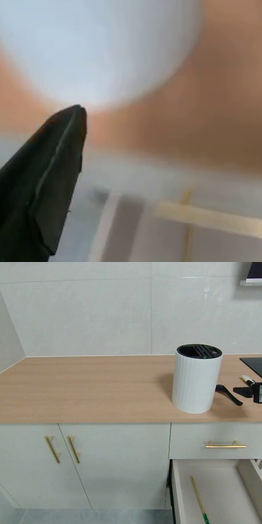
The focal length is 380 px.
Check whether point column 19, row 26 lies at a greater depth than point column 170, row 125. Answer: No
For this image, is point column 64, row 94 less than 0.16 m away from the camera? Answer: No
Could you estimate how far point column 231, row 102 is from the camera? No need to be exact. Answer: 0.25 m
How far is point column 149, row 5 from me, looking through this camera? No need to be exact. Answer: 0.22 m
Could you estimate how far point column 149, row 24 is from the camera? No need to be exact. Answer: 0.23 m
